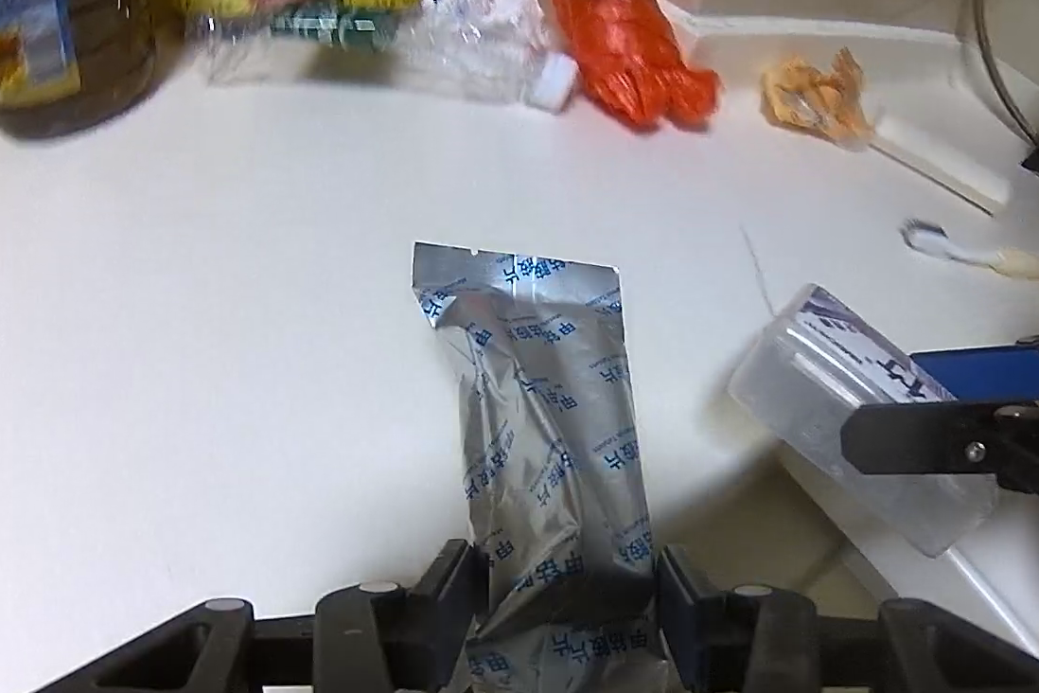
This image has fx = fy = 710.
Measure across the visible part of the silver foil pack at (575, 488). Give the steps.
Real size: about 3.9 cm
Edges: (467, 502), (643, 480)
Size in the image = sqrt((643 - 467)^2 + (502 - 480)^2) = 177 px
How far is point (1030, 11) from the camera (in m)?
0.551
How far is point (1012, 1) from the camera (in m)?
0.559
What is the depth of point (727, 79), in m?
0.422
